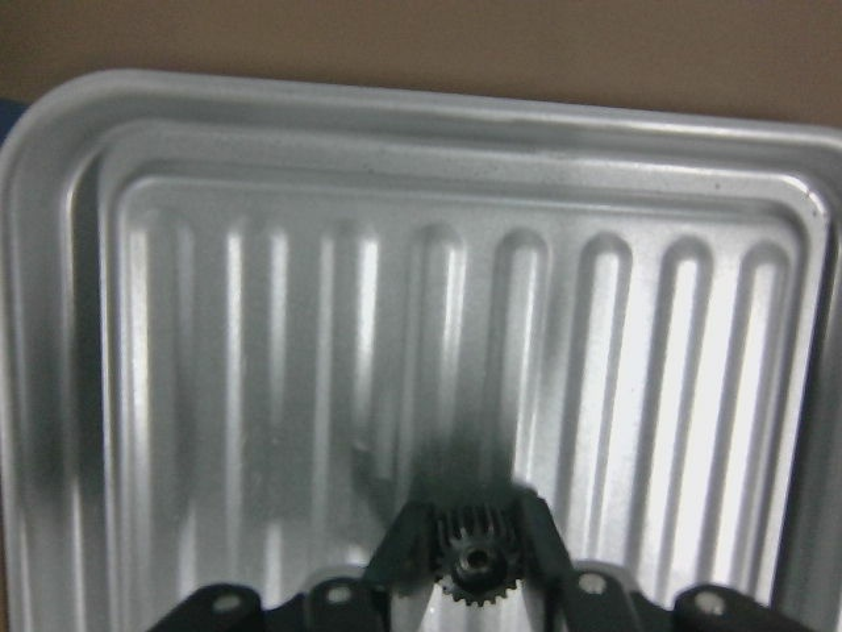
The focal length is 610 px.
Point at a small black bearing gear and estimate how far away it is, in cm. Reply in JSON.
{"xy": [478, 562], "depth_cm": 14.0}
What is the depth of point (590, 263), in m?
0.145
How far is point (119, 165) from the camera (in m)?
0.132
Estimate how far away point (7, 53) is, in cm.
12.8
